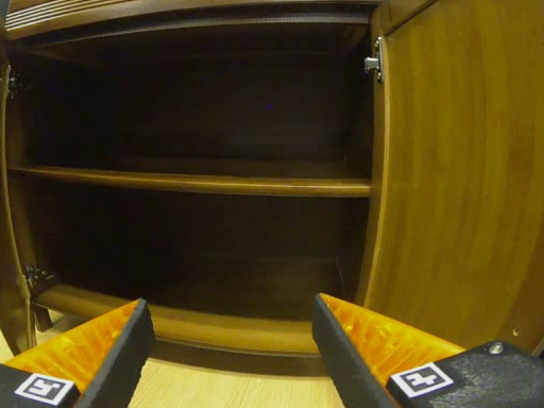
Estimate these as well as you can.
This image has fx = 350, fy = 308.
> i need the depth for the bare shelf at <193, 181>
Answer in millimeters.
420 mm
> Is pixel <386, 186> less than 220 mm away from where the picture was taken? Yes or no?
no
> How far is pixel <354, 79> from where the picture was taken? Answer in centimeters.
56.1 cm
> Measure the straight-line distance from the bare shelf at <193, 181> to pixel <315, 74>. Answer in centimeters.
44.6 cm
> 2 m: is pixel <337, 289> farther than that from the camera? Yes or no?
no
